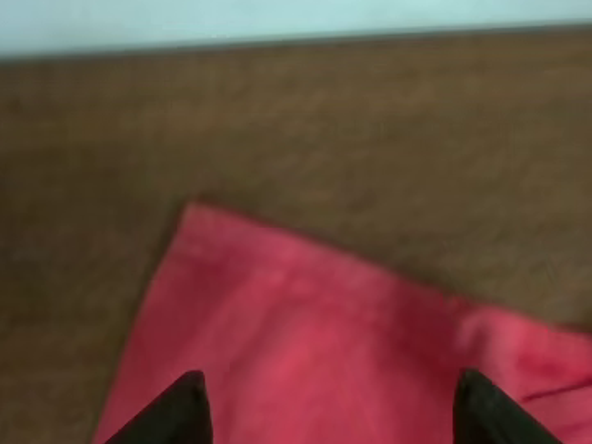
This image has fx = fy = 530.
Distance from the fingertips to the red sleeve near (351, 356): 5 centimetres.
